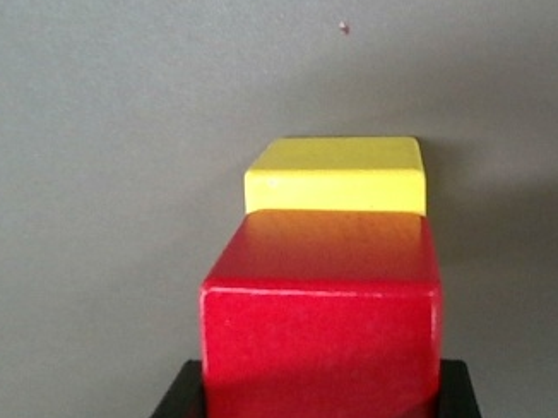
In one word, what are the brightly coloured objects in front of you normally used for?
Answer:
Building
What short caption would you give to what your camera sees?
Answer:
Red and yellow blocks together
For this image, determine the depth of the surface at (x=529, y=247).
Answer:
About 0.227 metres.
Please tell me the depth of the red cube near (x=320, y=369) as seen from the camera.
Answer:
About 0.144 metres.
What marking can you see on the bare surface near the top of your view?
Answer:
There is a tiny reddish speck on the otherwise plain surface.
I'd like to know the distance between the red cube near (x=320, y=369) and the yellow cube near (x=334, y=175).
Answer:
About 0.061 metres.
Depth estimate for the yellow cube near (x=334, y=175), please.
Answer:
About 0.187 metres.
